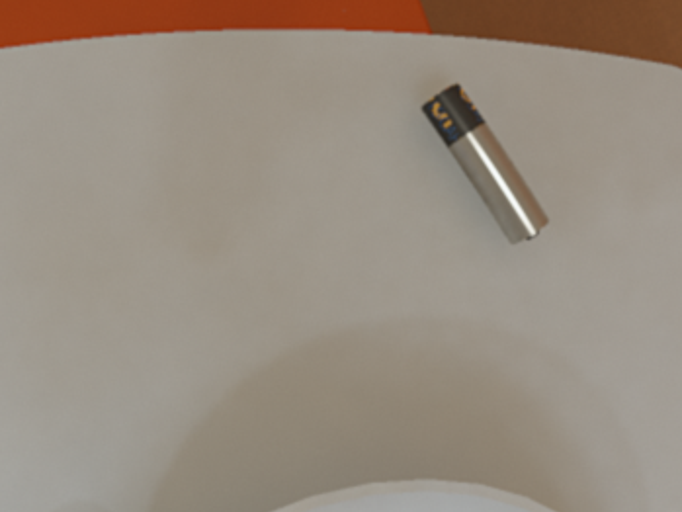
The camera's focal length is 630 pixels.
Is the spot at pixel 505,126 less than 42 cm out from the lens? (yes/no)
yes
i need the depth for the battery near 485,163
Give it in centimeters.
18.0
how far between the battery near 485,163 and the spot at pixel 460,116
Give it in centimeters.
1.6
What distance is the spot at pixel 460,116 from the camera at (centimeters)?
18.0
